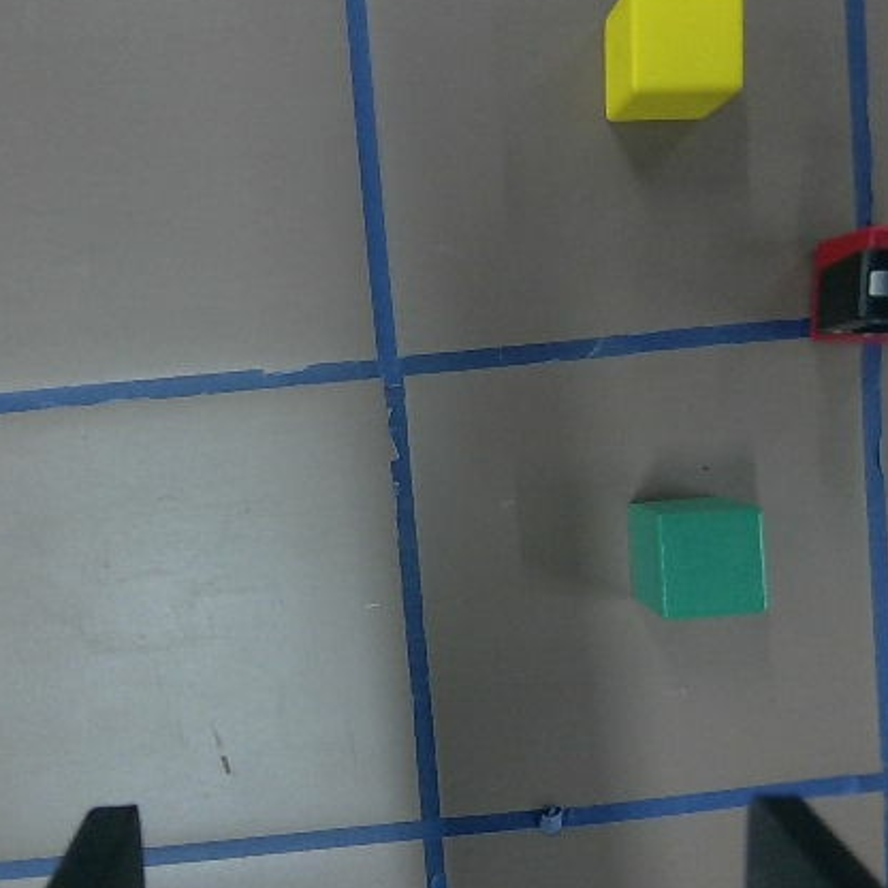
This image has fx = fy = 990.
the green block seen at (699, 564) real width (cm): 5.9
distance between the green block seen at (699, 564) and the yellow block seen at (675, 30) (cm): 23.6
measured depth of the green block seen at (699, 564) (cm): 45.0
